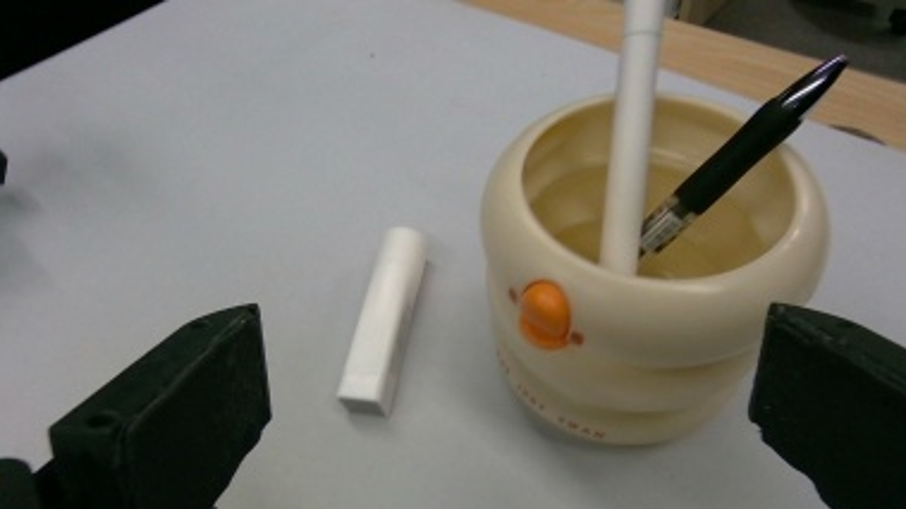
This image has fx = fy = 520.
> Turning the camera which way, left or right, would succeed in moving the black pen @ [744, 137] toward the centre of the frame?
Right.
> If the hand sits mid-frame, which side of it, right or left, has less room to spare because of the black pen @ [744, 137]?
Right.
